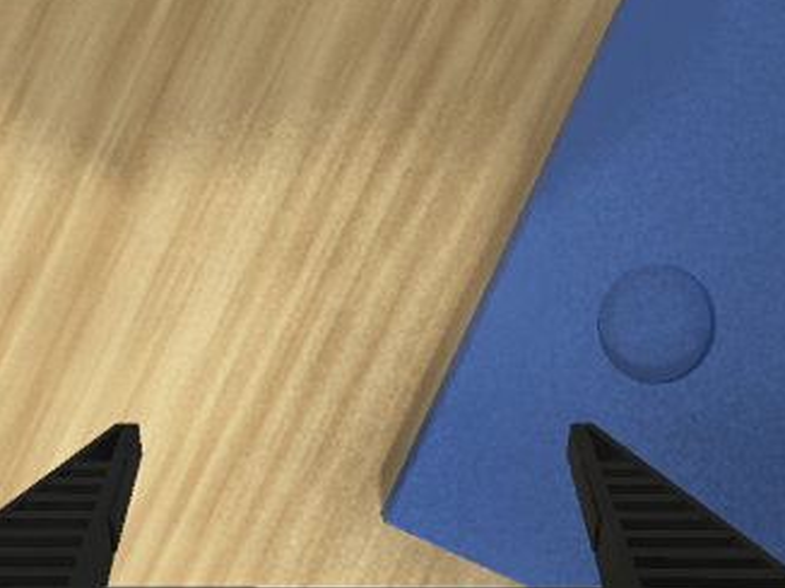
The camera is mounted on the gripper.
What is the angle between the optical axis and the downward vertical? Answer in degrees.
6°
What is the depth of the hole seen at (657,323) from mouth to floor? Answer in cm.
0.3 centimeters
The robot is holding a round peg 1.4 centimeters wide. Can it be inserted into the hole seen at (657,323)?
yes
